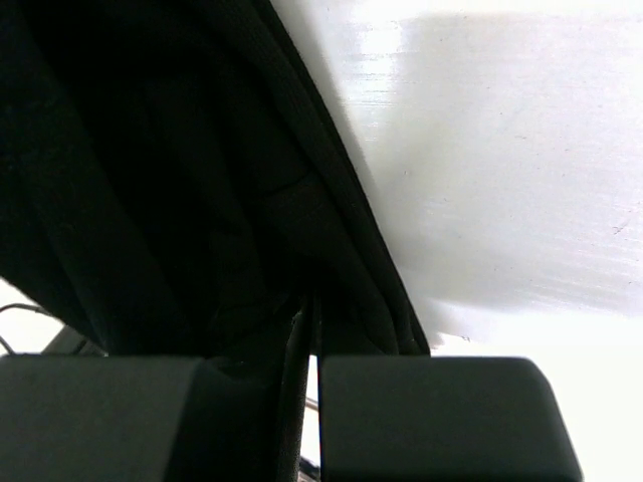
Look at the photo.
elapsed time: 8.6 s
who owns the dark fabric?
can't tell from the photo
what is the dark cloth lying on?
a shiny white surface
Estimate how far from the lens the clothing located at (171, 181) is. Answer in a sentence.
The depth is 10.4cm.
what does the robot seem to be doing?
handling a piece of cloth
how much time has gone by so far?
8.6 seconds have gone by so far.
